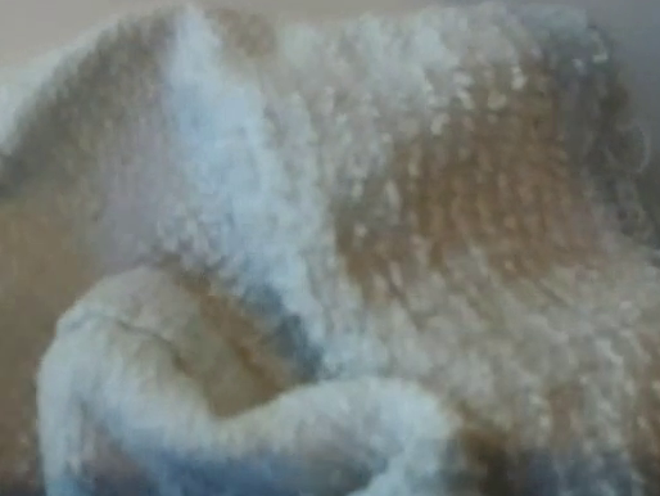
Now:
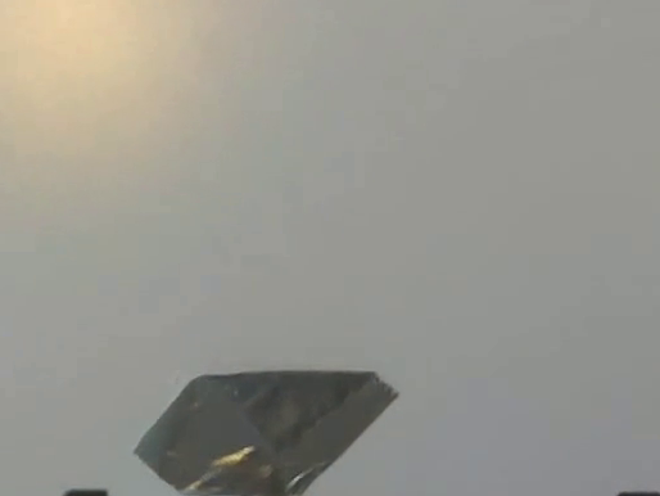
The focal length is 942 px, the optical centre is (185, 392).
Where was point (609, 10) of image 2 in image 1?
out of view
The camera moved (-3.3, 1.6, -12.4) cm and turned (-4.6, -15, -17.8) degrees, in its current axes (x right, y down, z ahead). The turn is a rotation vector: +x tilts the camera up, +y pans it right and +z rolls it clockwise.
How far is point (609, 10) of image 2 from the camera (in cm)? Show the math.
Match in image 1: out of view, so can't triangulate
Estimated depth ≈ 24.9 cm
